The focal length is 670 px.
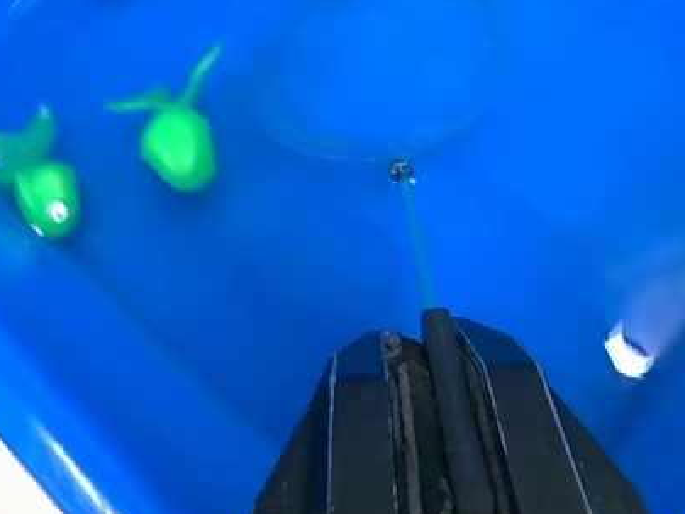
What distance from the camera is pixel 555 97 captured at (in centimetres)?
15.6

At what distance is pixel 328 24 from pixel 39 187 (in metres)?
0.082

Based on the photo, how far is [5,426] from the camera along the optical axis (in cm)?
10.2

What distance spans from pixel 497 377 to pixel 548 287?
0.076 m

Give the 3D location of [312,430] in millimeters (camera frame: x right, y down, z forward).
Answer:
(-3, 18, 69)

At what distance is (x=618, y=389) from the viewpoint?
13.1cm

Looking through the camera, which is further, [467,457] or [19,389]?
[19,389]

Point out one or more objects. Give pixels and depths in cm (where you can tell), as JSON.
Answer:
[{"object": "green fish", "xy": [177, 139], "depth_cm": 15.9}, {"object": "net", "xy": [412, 233]}]

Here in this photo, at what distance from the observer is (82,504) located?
93 millimetres

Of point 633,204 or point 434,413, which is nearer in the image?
point 434,413

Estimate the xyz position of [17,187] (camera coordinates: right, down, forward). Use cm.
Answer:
(-7.9, -1.7, 16.8)

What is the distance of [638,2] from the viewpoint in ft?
0.520

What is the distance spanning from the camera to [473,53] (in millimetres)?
164

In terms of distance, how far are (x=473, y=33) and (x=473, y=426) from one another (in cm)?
12.4

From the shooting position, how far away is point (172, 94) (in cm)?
17.7

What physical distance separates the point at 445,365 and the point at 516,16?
11.9 centimetres

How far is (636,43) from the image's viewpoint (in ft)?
0.511
